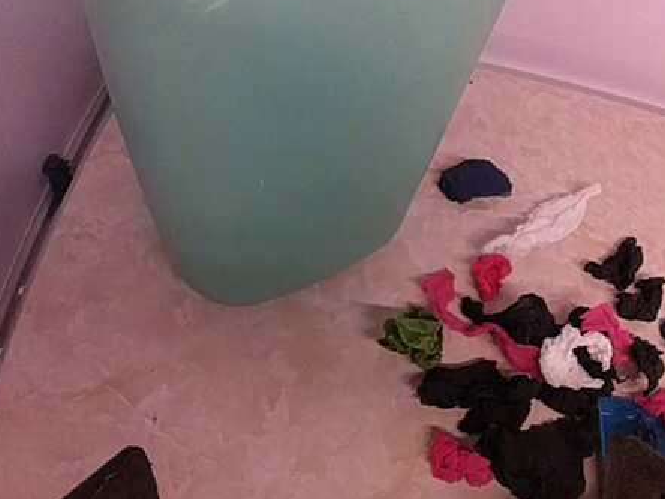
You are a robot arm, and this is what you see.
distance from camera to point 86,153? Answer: 442 millimetres
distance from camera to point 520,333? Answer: 349 millimetres
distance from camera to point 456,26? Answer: 208 millimetres
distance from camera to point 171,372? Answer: 341 millimetres
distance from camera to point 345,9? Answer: 168 millimetres
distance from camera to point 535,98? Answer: 534 millimetres
